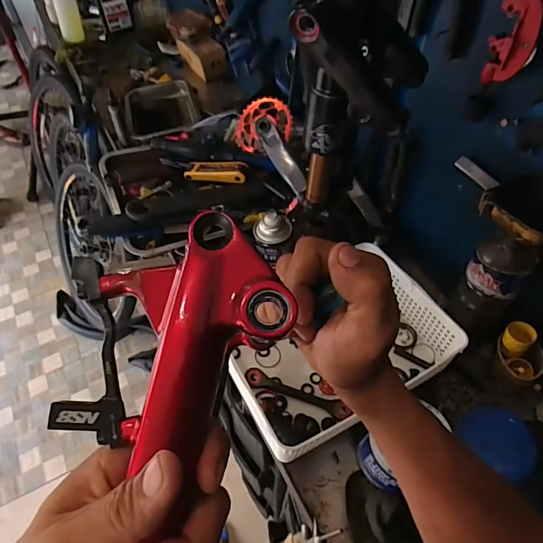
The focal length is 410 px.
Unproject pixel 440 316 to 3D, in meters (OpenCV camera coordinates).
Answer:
(0.264, 0.070, 0.643)

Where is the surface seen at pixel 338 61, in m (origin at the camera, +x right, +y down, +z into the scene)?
(0.061, -0.191, 0.374)

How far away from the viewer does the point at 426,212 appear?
2.373ft

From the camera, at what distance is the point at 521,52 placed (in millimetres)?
478

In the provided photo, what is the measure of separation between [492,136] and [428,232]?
8.39 inches

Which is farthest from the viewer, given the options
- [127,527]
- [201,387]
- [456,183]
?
[456,183]

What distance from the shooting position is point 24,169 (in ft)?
7.73

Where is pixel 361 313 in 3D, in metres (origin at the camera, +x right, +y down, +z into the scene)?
(0.049, 0.023, 0.222)

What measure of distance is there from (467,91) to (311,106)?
274mm

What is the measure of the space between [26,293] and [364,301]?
1.95m

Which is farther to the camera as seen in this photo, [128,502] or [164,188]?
[164,188]

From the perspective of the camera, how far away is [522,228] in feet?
1.50

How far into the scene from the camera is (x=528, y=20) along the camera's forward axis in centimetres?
45.7

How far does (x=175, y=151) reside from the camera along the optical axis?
2.727 ft

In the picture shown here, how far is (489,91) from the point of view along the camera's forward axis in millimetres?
546

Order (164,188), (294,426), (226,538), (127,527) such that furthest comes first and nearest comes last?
1. (226,538)
2. (164,188)
3. (294,426)
4. (127,527)

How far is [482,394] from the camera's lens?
0.64 metres

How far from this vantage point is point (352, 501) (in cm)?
54.6

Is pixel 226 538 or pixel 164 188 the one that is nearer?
pixel 164 188

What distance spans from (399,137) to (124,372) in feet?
4.47

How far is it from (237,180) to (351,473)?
1.797 feet

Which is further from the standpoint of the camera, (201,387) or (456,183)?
(456,183)

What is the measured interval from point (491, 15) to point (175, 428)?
1.990 ft
